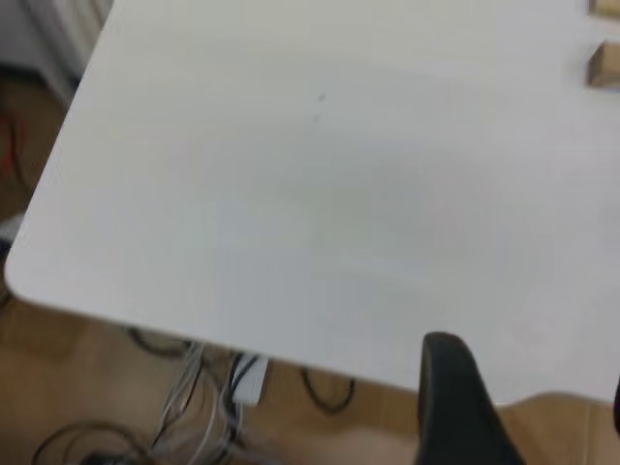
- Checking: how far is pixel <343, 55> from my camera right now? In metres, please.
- 0.544 metres.
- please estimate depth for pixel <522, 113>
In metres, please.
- 0.526 metres.
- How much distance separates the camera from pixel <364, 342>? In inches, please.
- 18.1 inches.
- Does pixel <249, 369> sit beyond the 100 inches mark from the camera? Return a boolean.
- False
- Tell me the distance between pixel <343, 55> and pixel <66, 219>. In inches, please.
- 11.0 inches.
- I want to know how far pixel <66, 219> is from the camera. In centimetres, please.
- 49.1 centimetres.
